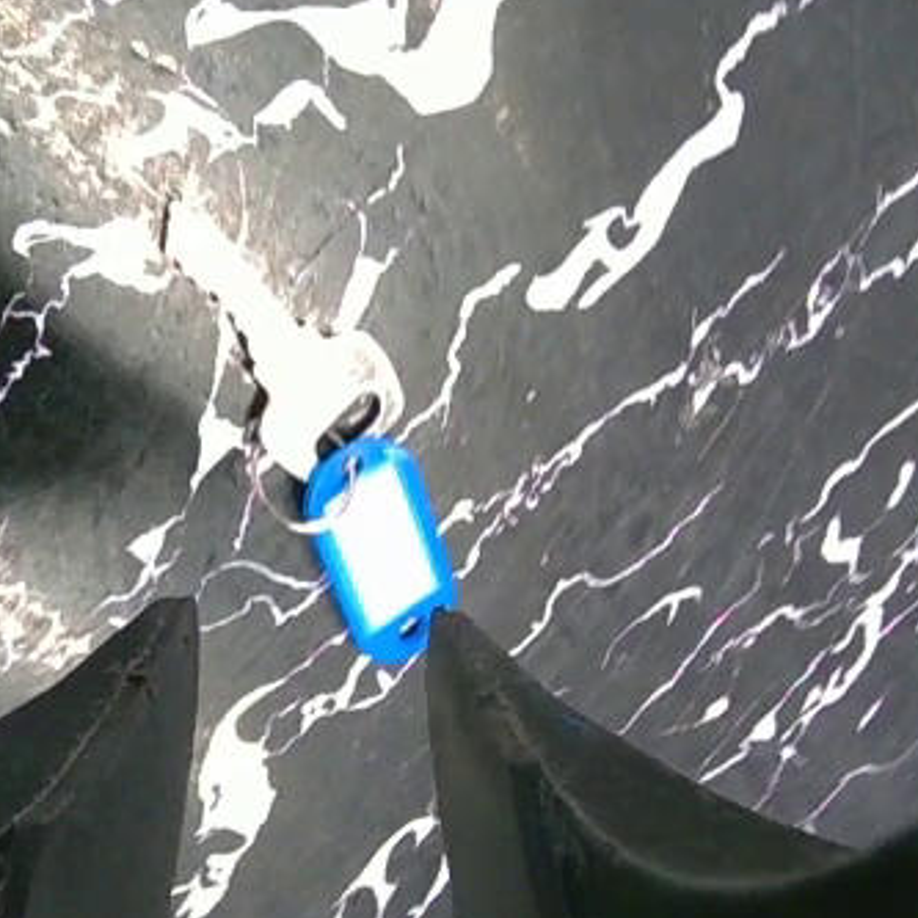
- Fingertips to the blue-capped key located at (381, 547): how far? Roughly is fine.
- Approximately 2in.
